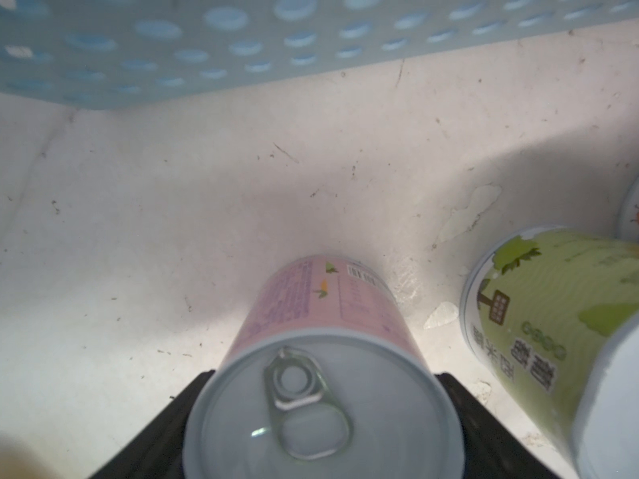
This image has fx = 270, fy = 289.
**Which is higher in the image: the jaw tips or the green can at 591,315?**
the green can at 591,315

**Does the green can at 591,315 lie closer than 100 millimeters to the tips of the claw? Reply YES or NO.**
YES

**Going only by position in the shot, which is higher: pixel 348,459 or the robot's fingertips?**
the robot's fingertips

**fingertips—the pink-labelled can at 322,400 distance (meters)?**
0.03

